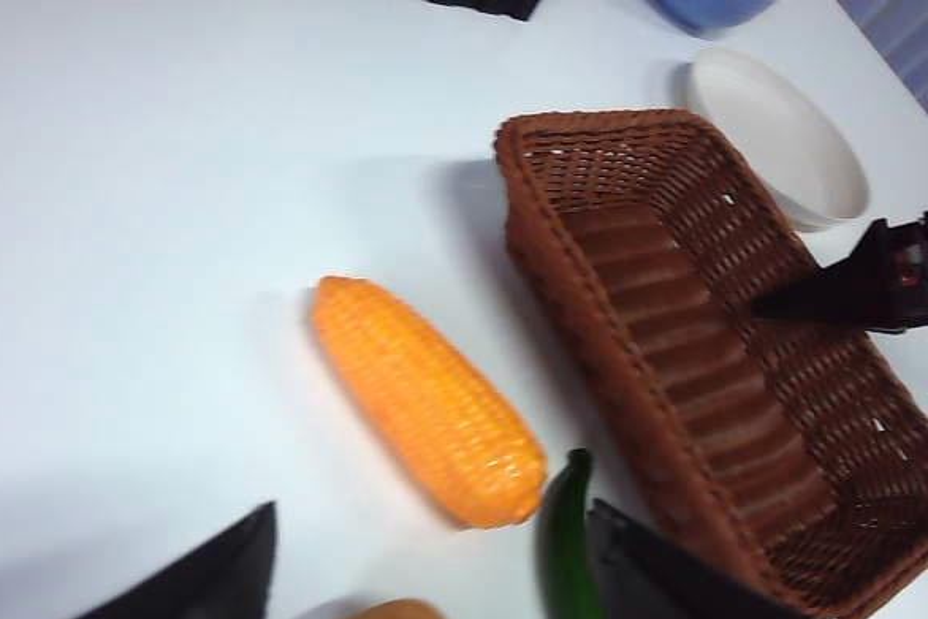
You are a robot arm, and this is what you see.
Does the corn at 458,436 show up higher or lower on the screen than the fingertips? Higher
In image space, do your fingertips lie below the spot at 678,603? No
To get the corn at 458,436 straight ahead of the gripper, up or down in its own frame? Down
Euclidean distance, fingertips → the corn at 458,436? 159mm
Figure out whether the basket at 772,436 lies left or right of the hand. Right
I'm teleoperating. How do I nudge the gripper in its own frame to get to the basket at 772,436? Right 192mm, down 101mm, forward 258mm
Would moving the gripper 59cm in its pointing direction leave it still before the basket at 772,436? No
